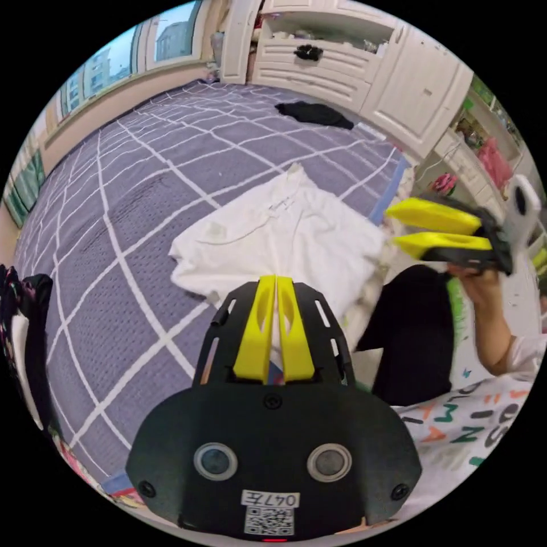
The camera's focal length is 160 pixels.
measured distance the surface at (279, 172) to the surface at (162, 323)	46 cm
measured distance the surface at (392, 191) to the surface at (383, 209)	22 cm
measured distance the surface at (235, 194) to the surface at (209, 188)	7 cm
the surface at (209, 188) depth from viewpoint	34 cm
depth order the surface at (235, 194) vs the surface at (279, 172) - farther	The surface at (279, 172)
